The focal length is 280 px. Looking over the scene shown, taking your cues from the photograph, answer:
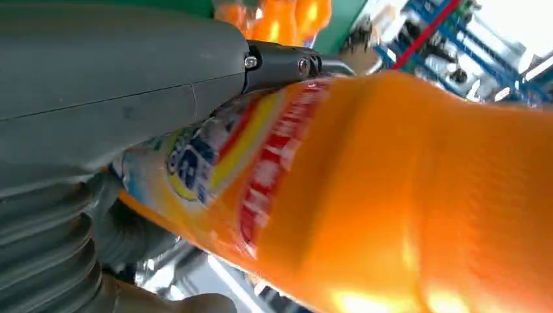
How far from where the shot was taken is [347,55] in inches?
36.34

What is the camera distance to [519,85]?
2009 mm

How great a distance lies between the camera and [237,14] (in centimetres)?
33.6
